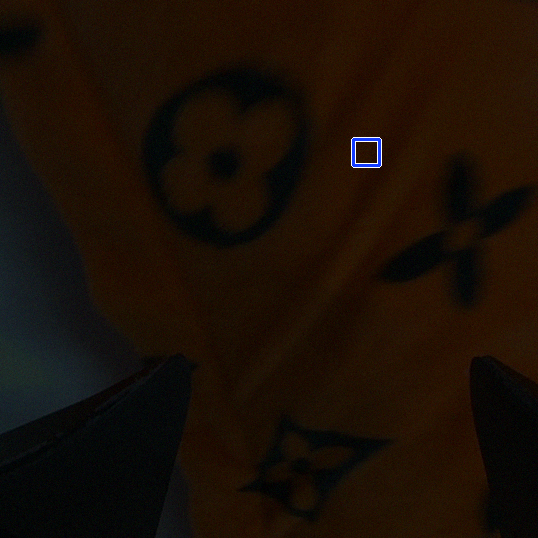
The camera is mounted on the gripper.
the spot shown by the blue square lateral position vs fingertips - right: 1.0 cm
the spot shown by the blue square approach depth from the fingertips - 6.2 cm
